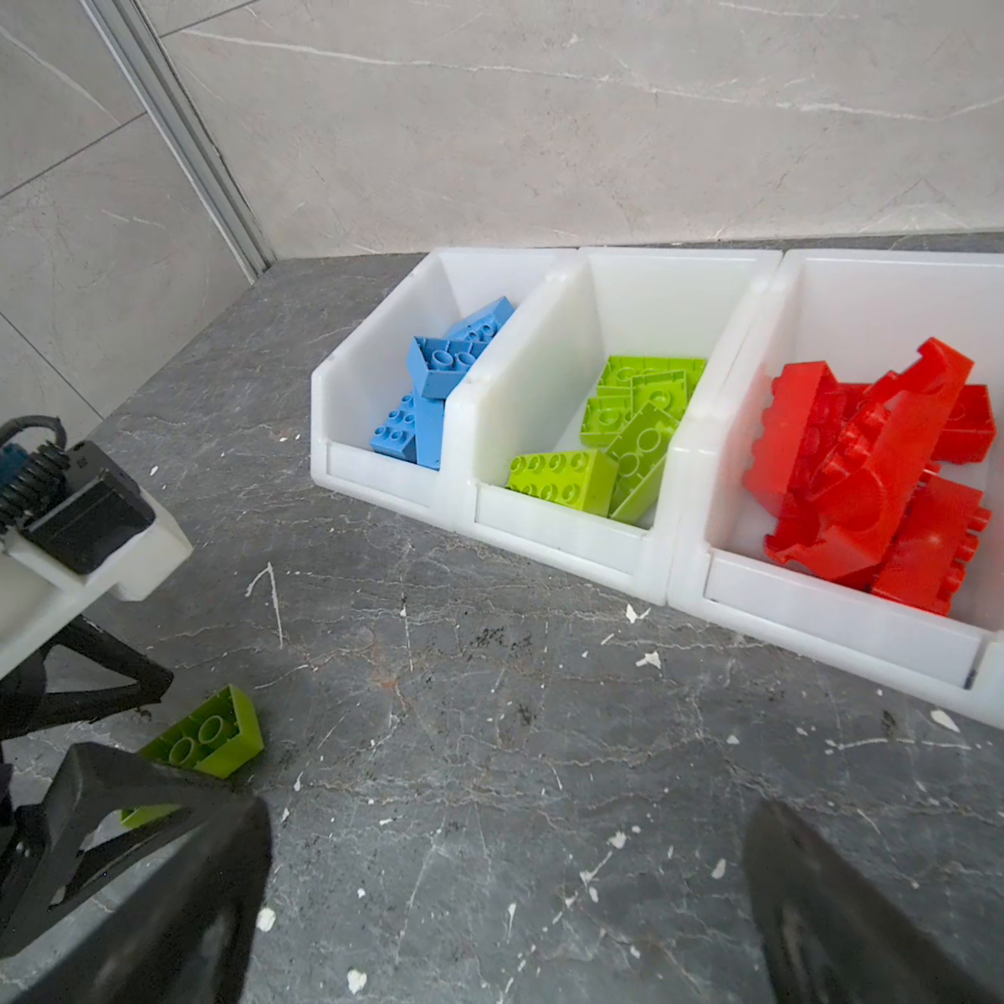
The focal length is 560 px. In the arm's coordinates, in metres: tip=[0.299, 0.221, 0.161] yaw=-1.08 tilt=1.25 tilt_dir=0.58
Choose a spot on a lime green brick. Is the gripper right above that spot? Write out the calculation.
Lime green brick: pixel (569, 478)
Going straight down, the gripper lands at: (616, 956)
Gap right in the image: about 0.008 m, ignoring height (the point only appears left of the landing spot because of the viewpoint)
Gap up in the image: about 0.177 m
Image right, in the arm's axes = (cos(yaw), sin(yaw)) = (cos(-1.08), sin(-1.08)) = (0.471, -0.882)
Image up, in the arm's axes = (-sin(yaw), cos(yaw)) = (0.882, 0.471)
Move = gap right * image right + gap up * image up = 0.008 * (0.471, -0.882) + 0.177 * (0.882, 0.471) = (0.160, 0.076) m
Target = tip + move = (0.299, 0.221) + (0.160, 0.076) = (0.459, 0.297) m
Length of the move = sqrt(0.160^2 + 0.076^2) = 0.177 m
Lined up (within 0.02 m)? 0.177 >= 0.02, so no
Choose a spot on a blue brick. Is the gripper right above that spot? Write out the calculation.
Blue brick: pixel (396, 433)
Going straight down, the gripper lands at: (616, 956)
Gap right in the image: about -0.107 m
Gap up in the image: about 0.268 m
Image right, in the arm's axes = (cos(yaw), sin(yaw)) = (cos(-1.08), sin(-1.08)) = (0.471, -0.882)
Image up, in the arm's axes = (-sin(yaw), cos(yaw)) = (0.882, 0.471)
Move = gap right * image right + gap up * image up = -0.107 * (0.471, -0.882) + 0.268 * (0.882, 0.471) = (0.186, 0.221) m
Target = tip + move = (0.299, 0.221) + (0.186, 0.221) = (0.485, 0.442) m
Length of the move = sqrt(0.186^2 + 0.221^2) = 0.289 m
Lined up (within 0.02 m)? 0.289 >= 0.02, so no
